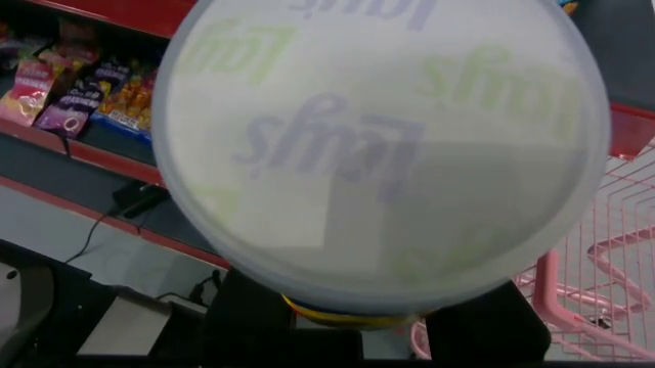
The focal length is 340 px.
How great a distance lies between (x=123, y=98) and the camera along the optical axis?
753mm

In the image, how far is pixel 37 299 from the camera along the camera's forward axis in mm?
285

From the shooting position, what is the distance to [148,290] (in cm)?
108.6

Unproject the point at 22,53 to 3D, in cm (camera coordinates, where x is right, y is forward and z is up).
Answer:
(-77.0, 85.1, 33.5)

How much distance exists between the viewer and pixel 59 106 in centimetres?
76.6

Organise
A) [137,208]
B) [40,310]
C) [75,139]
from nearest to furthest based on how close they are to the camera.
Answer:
[40,310], [75,139], [137,208]

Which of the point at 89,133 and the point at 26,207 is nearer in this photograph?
the point at 89,133

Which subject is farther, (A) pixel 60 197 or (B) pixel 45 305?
(A) pixel 60 197

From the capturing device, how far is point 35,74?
2.624 ft

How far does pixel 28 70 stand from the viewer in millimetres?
808

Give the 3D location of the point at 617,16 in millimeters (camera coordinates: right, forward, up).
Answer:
(259, 296, 149)

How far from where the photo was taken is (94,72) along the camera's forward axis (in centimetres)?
82.7

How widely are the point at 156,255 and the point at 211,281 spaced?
219mm

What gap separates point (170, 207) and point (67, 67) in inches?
18.75

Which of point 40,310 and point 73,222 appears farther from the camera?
point 73,222

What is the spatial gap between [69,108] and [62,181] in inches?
21.98

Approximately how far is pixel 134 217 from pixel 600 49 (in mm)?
1208

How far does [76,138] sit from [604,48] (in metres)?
0.903

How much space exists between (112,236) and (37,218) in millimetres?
295

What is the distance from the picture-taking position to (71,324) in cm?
29.1

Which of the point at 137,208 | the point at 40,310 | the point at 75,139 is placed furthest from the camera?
the point at 137,208

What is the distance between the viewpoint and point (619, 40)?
0.914ft

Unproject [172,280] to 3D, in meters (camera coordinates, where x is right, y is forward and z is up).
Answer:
(-0.500, 1.093, -0.313)
